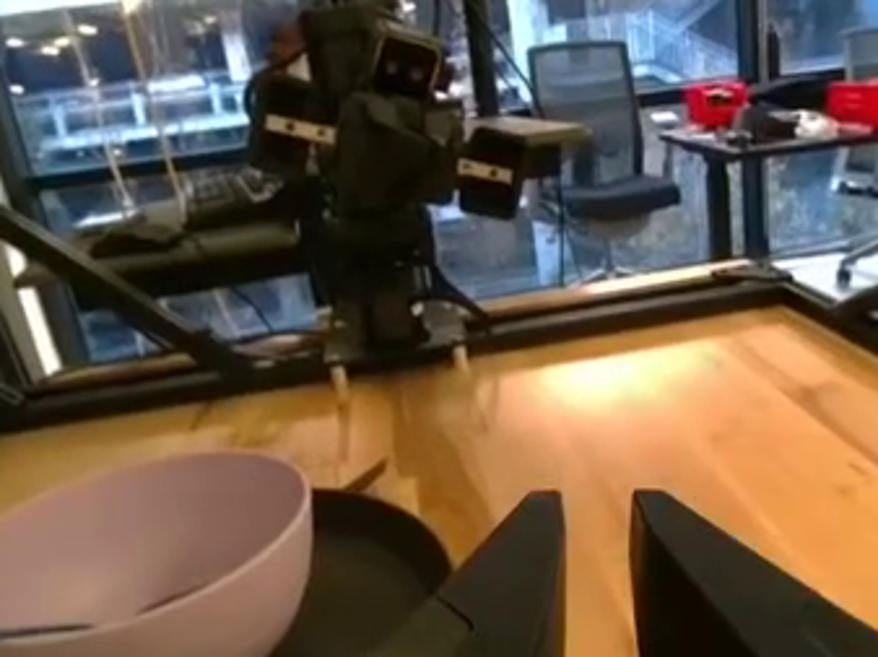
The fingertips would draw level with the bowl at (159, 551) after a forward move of 25.5 cm.
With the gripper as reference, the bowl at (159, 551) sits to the left.
